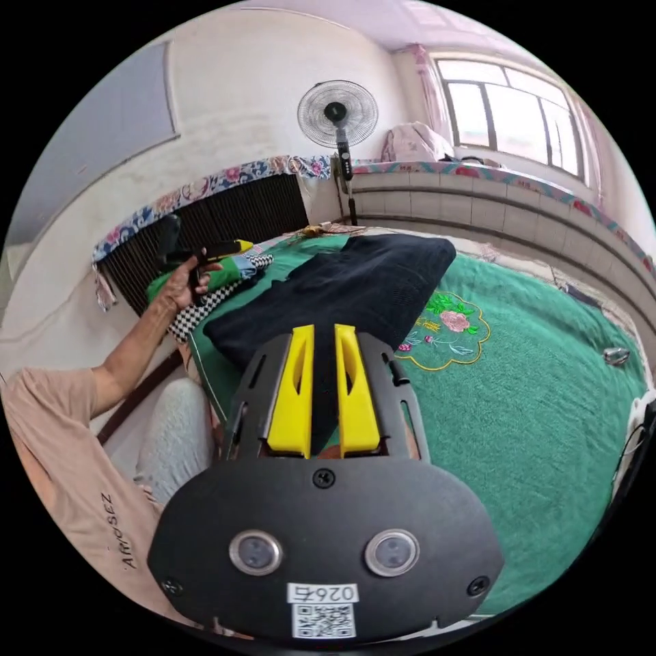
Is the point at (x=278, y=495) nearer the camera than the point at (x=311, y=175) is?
Yes
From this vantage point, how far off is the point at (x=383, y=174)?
107.4 cm
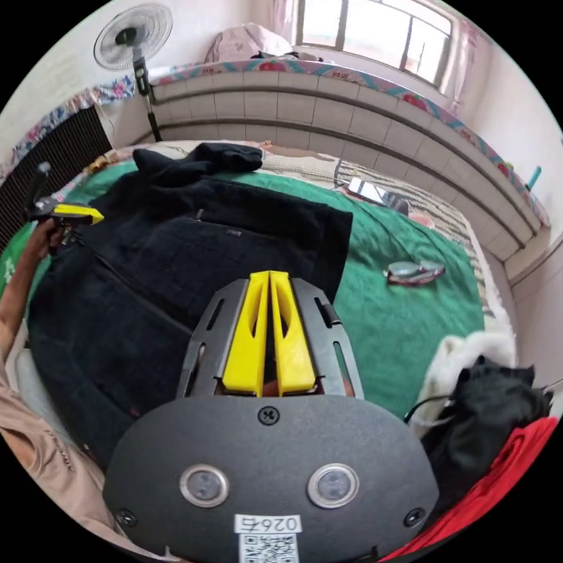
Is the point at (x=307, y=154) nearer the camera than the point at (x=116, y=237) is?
No
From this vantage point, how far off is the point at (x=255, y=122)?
86.9 cm
